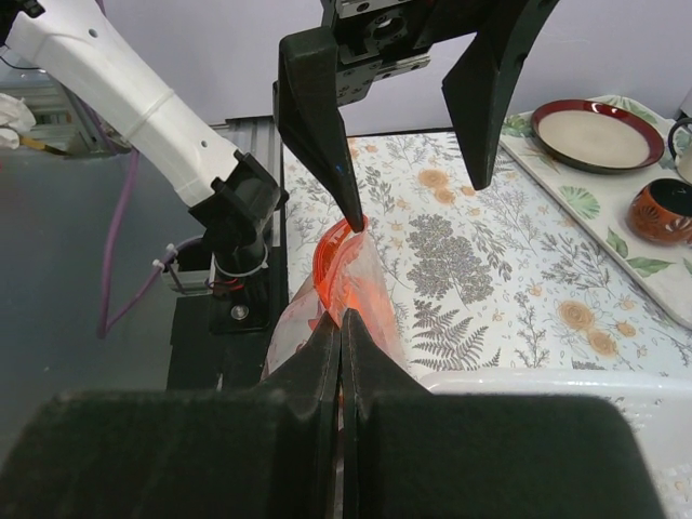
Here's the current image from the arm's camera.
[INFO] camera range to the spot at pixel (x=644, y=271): 20.8 in
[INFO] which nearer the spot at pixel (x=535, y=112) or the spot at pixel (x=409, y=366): the spot at pixel (x=409, y=366)
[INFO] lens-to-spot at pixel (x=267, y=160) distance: 26.6 in
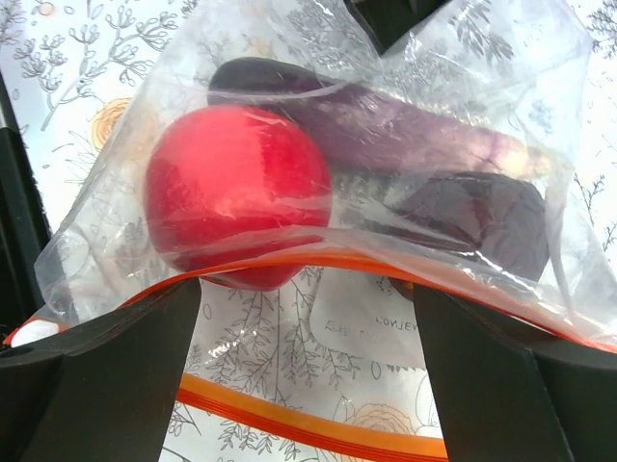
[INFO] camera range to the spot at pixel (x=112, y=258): 7.7 in
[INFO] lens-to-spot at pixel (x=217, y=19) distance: 9.0 in
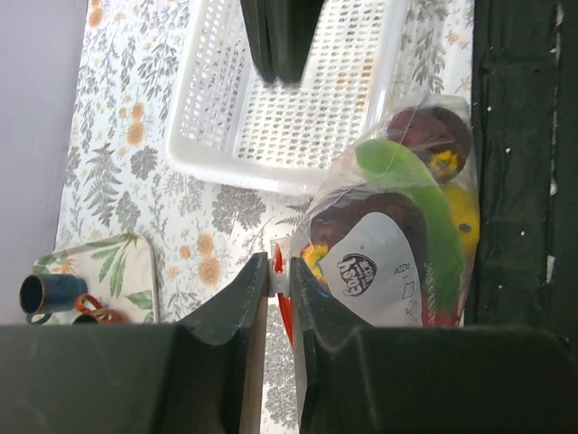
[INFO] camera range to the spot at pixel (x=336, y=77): 18.5 in
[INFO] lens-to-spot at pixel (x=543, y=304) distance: 13.8 in
